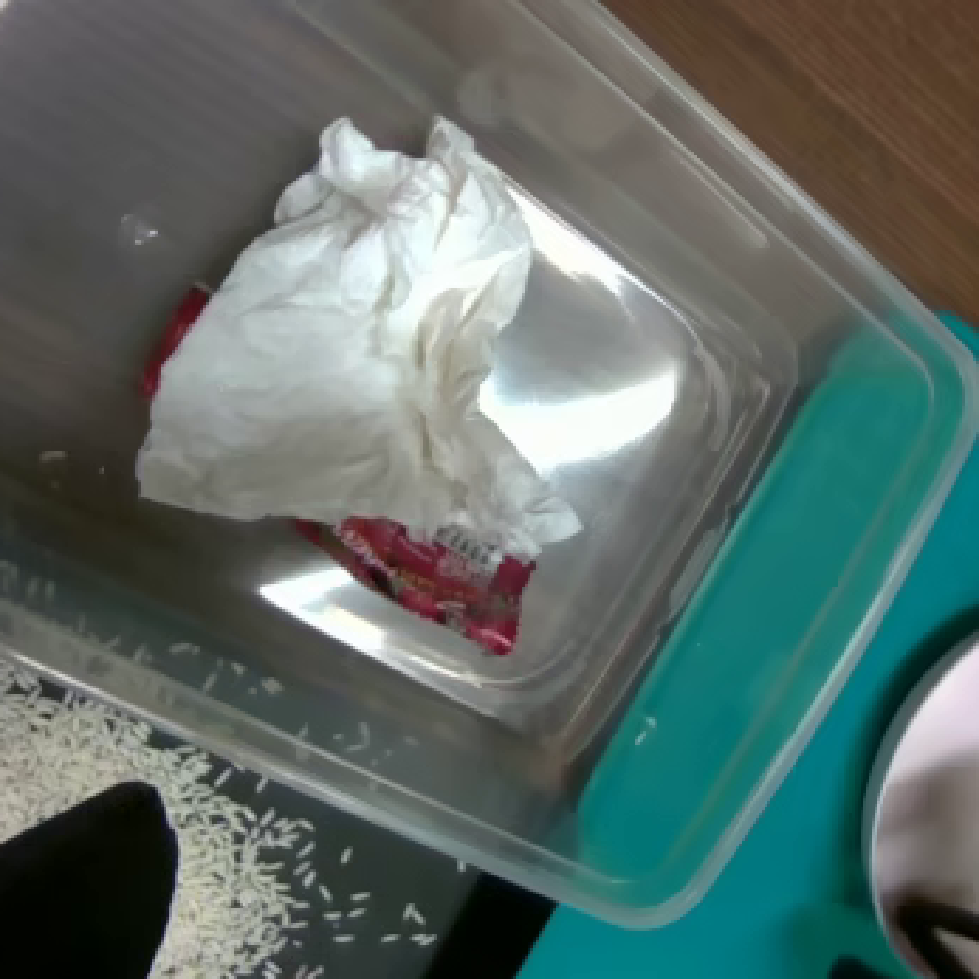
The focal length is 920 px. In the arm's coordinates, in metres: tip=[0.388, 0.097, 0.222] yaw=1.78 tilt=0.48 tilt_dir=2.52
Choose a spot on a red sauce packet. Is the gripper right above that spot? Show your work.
Red sauce packet: pixel (447, 576)
Where the gripper would land: (389, 543)
Error right in the image ≈ 0.017 m
Error up in the image ≈ -0.012 m
Image right, in the arm's axes = (cos(yaw), sin(yaw)) = (cos(1.78), sin(1.78)) = (-0.208, 0.978)
Image up, in the arm's axes = (-sin(yaw), cos(yaw)) = (-0.978, -0.208)
Move = error right × image right + error up × image up = 0.017 × (-0.208, 0.978) + (-0.012) × (-0.978, -0.208) = (0.008, 0.019) m
Goal = tip + move = (0.388, 0.097) + (0.008, 0.019) = (0.396, 0.116) m
Length of the move = √(0.008² + 0.019²) = 0.021 m
Lined up (within 0.02 m)? 0.021 ≥ 0.02, so no
